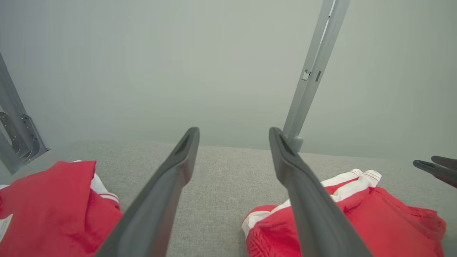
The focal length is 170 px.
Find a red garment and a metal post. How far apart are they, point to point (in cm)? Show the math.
Red garment: at (65, 217), depth ≈ 16.0 cm
Metal post: at (322, 38), depth ≈ 52.3 cm
Gap across the image ≈ 56.6 cm
Depth gap = 52.3 − 16.0 = 36.3 cm
Total distance = √(gap across the image² + depth gap²) = √(56.6² + 36.3²) = 67.2 cm
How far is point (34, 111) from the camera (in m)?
0.61
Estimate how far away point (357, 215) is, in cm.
24.7
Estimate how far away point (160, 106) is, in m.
0.62
